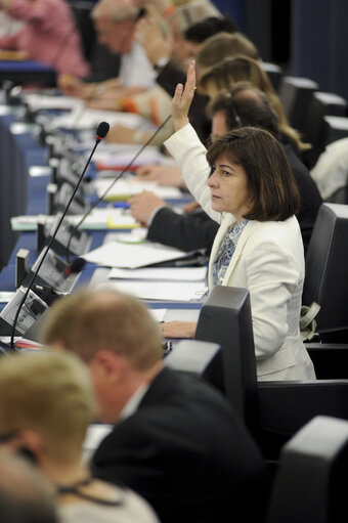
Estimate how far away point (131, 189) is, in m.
8.713
